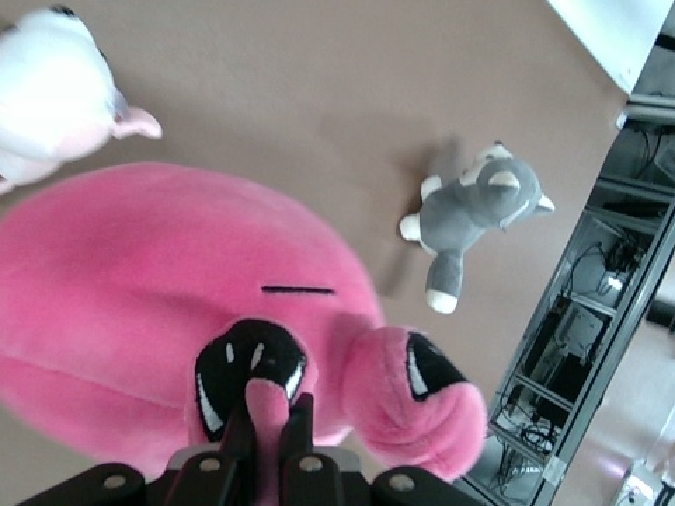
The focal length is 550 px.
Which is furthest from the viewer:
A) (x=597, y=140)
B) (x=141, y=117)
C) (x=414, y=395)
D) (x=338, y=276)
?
(x=597, y=140)

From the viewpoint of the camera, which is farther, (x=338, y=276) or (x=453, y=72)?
(x=453, y=72)

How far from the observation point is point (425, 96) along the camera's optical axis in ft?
2.69

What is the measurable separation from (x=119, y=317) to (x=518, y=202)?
67.5 centimetres

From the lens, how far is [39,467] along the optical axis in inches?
24.72

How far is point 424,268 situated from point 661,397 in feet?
5.28

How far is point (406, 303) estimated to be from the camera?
37.66 inches

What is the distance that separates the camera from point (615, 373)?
1699mm

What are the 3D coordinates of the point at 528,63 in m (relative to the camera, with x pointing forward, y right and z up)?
(0.951, 0.330, 0.329)

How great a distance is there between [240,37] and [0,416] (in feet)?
1.65

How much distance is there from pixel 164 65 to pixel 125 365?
18.18 inches

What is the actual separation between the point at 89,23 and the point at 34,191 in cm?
17.5

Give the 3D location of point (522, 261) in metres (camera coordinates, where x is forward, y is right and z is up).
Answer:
(1.160, 0.386, -0.017)

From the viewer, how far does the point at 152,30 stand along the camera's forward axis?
1.789ft

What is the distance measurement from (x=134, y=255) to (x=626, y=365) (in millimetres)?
1846

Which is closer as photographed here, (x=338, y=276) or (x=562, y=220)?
(x=338, y=276)

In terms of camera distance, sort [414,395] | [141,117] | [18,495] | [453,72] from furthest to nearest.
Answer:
1. [453,72]
2. [18,495]
3. [141,117]
4. [414,395]

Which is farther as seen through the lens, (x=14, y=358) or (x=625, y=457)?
(x=625, y=457)

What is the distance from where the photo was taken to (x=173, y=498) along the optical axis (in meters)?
0.10

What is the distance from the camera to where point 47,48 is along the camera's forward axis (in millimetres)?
361

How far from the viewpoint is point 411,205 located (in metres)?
0.88

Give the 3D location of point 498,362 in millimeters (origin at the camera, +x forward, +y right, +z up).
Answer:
(1239, 358, -244)

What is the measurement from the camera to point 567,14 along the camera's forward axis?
3.194 feet
